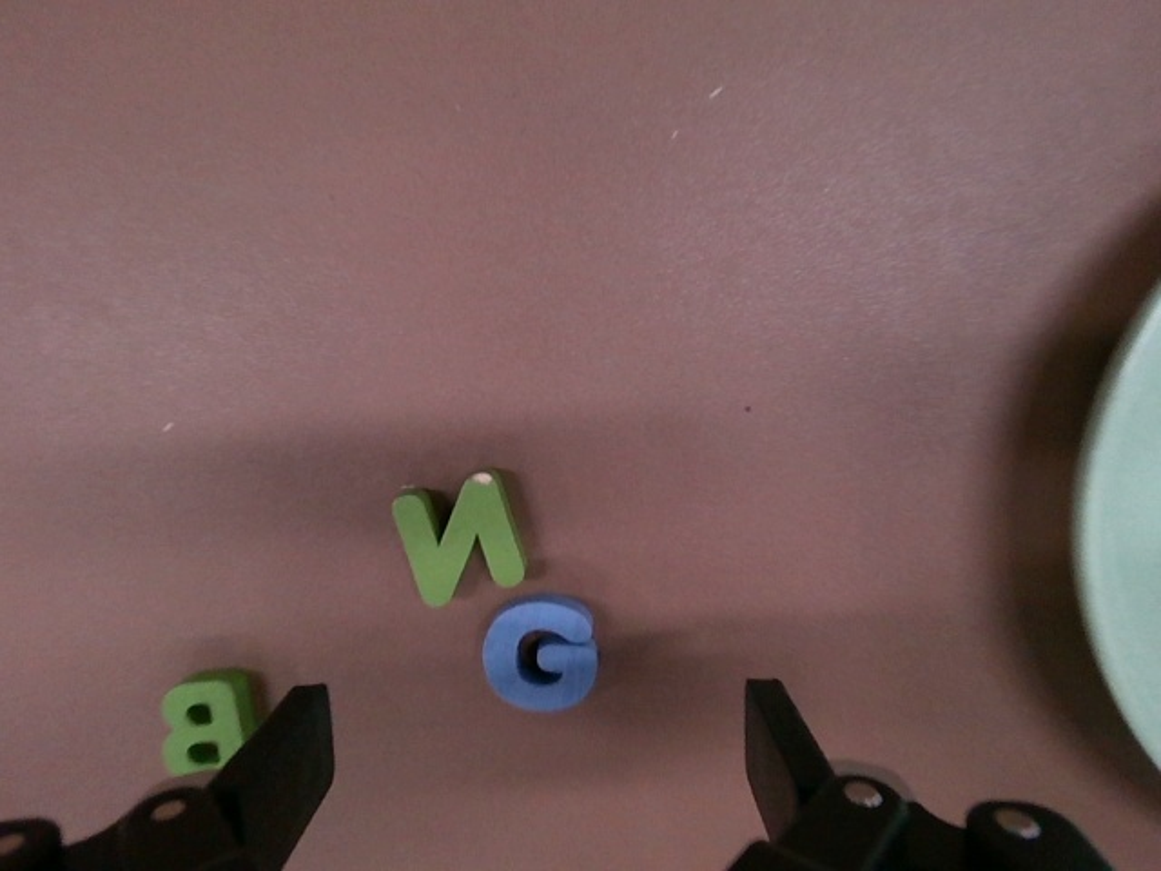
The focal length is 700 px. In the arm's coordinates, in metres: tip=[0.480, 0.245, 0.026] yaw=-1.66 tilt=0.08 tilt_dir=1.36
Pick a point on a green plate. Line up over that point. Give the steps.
Green plate: pixel (1118, 494)
Where the gripper would land: (550, 651)
Gap right in the image ~ 0.139 m
Gap up in the image ~ 0.044 m
Image right, in the arm's axes = (cos(yaw), sin(yaw)) = (cos(-1.66), sin(-1.66)) = (-0.089, -0.996)
Image up, in the arm's axes = (-sin(yaw), cos(yaw)) = (0.996, -0.089)
Move = gap right * image right + gap up * image up = 0.139 * (-0.089, -0.996) + 0.044 * (0.996, -0.089) = (0.031, -0.142) m
New position = tip + move = (0.480, 0.245) + (0.031, -0.142) = (0.511, 0.103) m
Distance to move = sqrt(0.031**2 + (-0.142)**2) = 0.145 m
Lined up before moving (within 0.02 m)? 0.145 >= 0.02, so no
